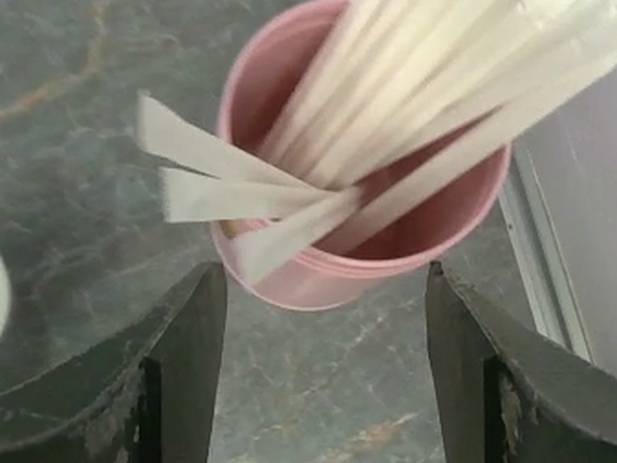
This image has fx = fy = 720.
Q1. What's the camera depth reading for point x=337, y=85? Tell me briefly.
A1. Point x=337, y=85 appears at a camera distance of 0.284 meters.

Q2. What's the depth to point x=92, y=92? Tell me briefly.
A2. The distance from the camera to point x=92, y=92 is 0.398 meters.

Q3. I'm trying to figure out if point x=608, y=134 or point x=273, y=216 is closer to the camera. Which? Tell me briefly.
A3. Looking at point x=608, y=134 and point x=273, y=216, the camera sits closer to point x=273, y=216.

Q4. Could you check if point x=83, y=266 is closer to the camera than 0.6 meters?
A4. Yes

Q5. Answer this for the image: point x=147, y=332 closer to the camera than point x=341, y=273?
A5. Yes

